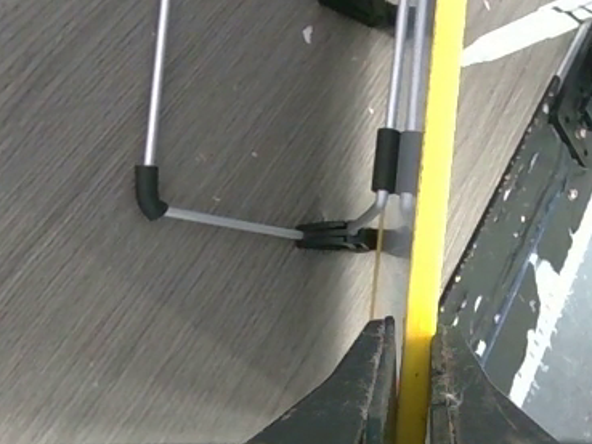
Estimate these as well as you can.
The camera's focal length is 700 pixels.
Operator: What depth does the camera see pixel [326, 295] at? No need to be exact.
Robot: Estimated at 41 centimeters.
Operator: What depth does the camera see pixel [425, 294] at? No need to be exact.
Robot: Estimated at 14 centimeters.
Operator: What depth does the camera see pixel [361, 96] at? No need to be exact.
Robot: Estimated at 44 centimeters.
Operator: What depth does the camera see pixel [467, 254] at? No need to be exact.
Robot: Estimated at 50 centimeters.
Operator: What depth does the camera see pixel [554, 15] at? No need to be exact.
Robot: Estimated at 21 centimeters.
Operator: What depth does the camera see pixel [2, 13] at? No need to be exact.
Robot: Estimated at 32 centimeters.
